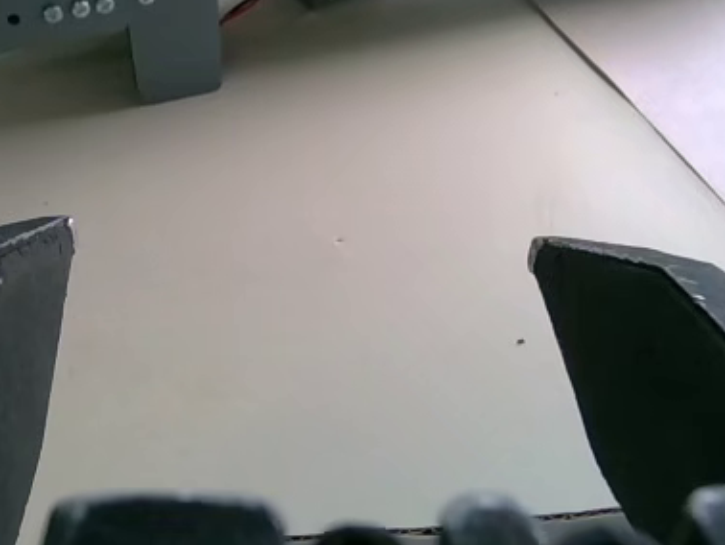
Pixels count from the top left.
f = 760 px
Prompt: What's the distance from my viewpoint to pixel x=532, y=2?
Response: 395 mm

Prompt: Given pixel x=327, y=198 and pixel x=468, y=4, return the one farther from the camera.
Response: pixel x=468, y=4

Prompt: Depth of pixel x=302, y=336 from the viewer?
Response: 234 mm

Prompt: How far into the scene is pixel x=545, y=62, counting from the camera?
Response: 363 mm

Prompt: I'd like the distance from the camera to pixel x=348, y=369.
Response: 228 mm

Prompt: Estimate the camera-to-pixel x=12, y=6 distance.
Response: 246 mm

